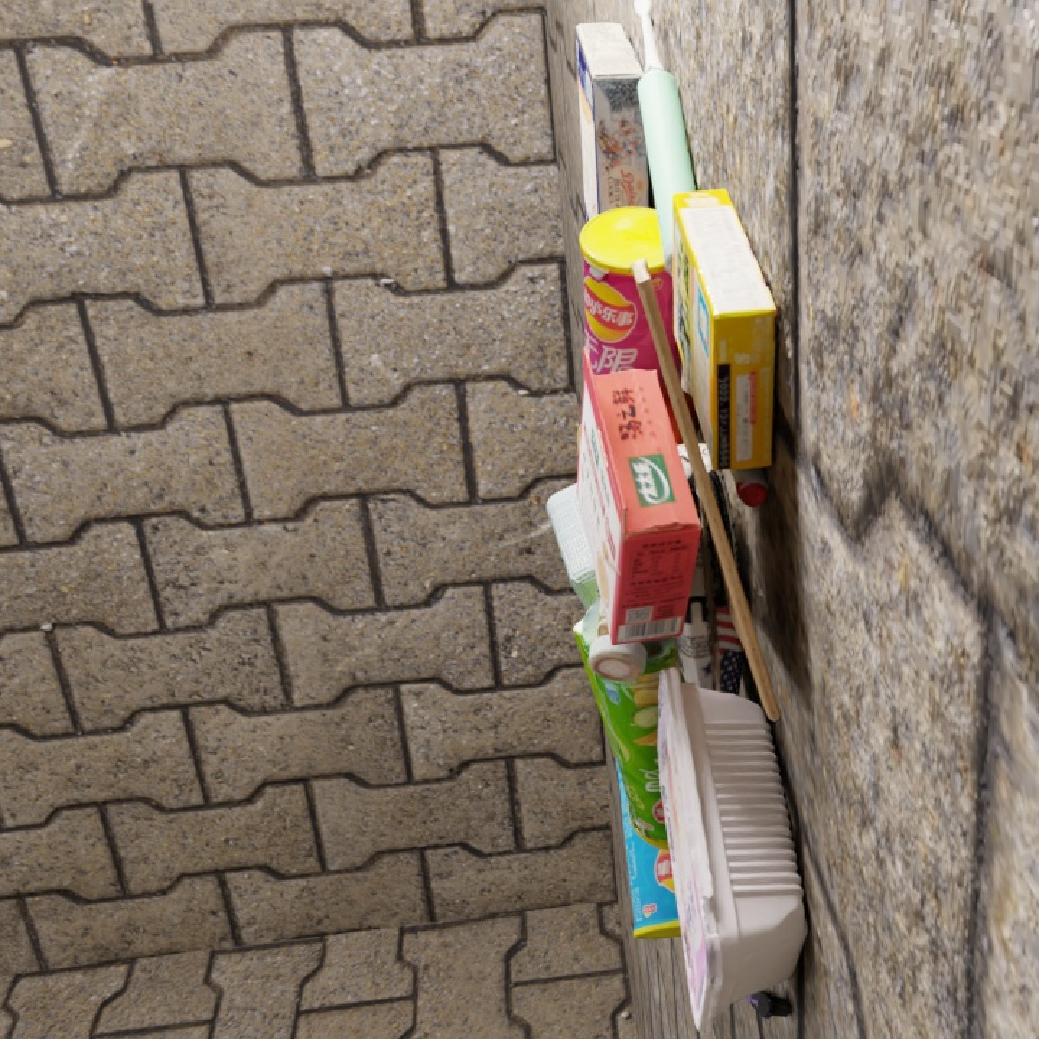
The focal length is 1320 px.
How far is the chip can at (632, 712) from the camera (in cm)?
90.8
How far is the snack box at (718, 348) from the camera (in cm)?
66.6
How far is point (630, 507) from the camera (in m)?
0.70
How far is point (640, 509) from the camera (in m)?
0.81
